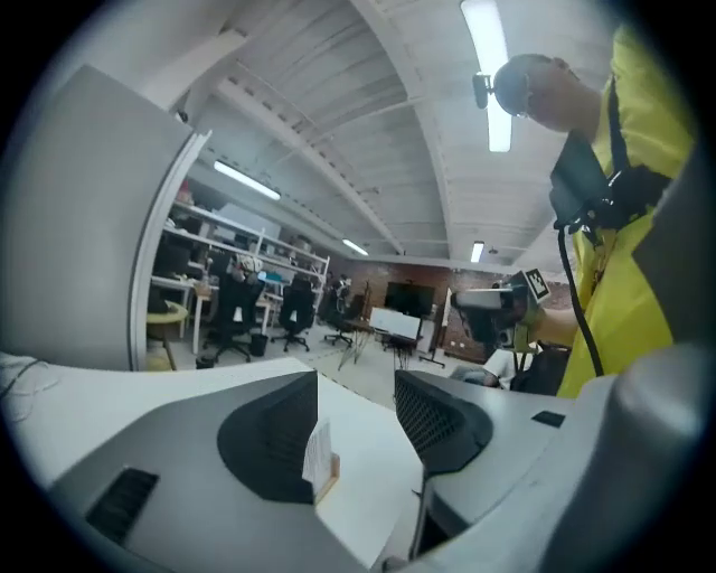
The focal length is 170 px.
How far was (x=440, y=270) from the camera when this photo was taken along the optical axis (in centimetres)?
448.6

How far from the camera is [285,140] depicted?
62.50 inches

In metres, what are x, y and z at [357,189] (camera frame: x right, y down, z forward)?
(-0.057, -1.644, 2.708)

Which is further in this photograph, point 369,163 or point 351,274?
point 351,274

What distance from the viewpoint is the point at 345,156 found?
197.9cm

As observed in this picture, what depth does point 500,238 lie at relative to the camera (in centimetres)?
291.9

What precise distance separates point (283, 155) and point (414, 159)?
6.175ft

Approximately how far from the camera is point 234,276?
1487 mm

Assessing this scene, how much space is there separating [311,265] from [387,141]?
362.2 centimetres

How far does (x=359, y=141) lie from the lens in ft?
5.541

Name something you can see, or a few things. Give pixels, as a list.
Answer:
- card [317,452]
- low wooden holder [328,478]

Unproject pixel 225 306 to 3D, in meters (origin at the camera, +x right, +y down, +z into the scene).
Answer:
(-1.449, 0.230, 1.531)

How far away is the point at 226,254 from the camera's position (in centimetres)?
210.1

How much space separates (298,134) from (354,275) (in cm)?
448.6

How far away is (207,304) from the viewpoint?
2.183 meters

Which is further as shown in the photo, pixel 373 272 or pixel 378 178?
pixel 373 272

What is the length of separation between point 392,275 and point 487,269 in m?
2.695

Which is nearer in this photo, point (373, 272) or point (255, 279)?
point (255, 279)
